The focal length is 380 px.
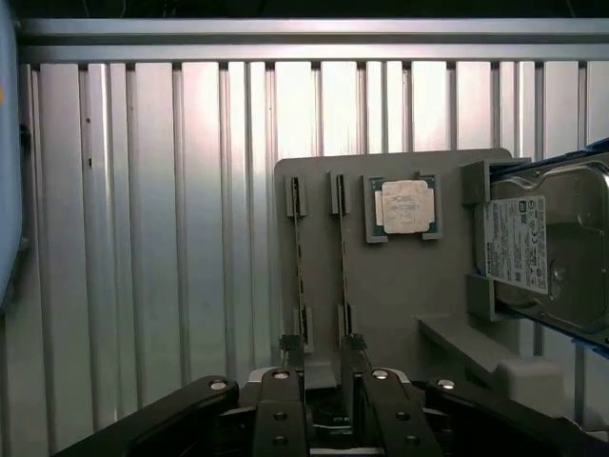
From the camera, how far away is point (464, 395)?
0.094m

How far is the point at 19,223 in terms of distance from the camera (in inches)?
11.34

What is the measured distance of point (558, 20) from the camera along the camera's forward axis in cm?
32.9

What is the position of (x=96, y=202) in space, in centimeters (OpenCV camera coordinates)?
(-17.9, -2.7, 32.1)

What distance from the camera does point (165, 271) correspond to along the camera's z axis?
32.3 cm

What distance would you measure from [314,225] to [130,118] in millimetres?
184

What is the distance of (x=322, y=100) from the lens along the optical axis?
32.6 centimetres

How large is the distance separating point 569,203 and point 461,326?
134mm

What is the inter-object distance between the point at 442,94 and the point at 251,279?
0.233m

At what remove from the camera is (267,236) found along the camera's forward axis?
32.6cm

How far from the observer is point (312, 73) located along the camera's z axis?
1.075 feet

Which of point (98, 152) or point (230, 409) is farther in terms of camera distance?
point (98, 152)

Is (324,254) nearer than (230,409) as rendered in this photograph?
No

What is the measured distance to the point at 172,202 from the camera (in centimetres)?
32.3

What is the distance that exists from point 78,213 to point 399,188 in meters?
0.274

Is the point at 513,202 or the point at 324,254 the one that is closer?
the point at 513,202

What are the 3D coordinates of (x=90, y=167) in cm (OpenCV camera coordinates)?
(-18.5, -5.7, 32.3)
